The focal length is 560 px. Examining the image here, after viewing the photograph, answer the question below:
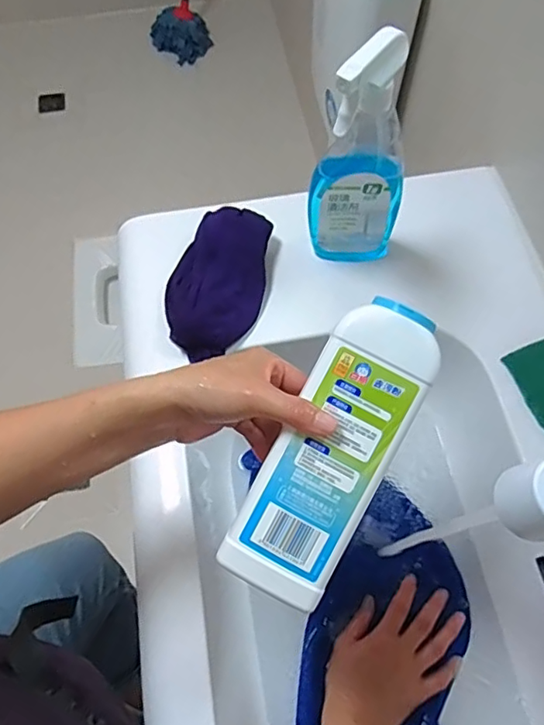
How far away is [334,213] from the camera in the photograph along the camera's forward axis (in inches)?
23.78

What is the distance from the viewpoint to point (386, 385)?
376 millimetres

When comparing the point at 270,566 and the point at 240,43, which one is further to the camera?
the point at 240,43

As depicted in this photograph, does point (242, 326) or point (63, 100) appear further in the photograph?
point (63, 100)

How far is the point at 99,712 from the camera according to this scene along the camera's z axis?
425mm

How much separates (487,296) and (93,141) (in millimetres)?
1944

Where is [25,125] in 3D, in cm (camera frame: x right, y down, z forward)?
(-86.9, -83.4, 198.8)

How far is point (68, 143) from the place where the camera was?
2.104 m

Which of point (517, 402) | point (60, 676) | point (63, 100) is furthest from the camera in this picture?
point (63, 100)

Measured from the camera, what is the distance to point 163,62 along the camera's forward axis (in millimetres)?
2131

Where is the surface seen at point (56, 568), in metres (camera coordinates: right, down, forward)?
(-0.272, 0.260, 0.711)

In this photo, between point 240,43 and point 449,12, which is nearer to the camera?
point 449,12

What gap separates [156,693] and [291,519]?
230 millimetres

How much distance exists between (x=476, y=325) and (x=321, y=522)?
1.154ft

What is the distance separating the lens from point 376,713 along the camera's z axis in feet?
1.775

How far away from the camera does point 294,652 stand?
1.906 feet

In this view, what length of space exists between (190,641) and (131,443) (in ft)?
0.692

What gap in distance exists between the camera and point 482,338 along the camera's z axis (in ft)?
2.028

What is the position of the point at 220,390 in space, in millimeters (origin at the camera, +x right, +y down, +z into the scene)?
(-34, 19, 373)

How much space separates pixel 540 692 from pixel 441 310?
0.395 m

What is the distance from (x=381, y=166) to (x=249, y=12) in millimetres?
1885

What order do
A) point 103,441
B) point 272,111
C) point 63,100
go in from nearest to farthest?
point 103,441 < point 63,100 < point 272,111

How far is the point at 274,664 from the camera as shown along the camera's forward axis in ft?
1.886
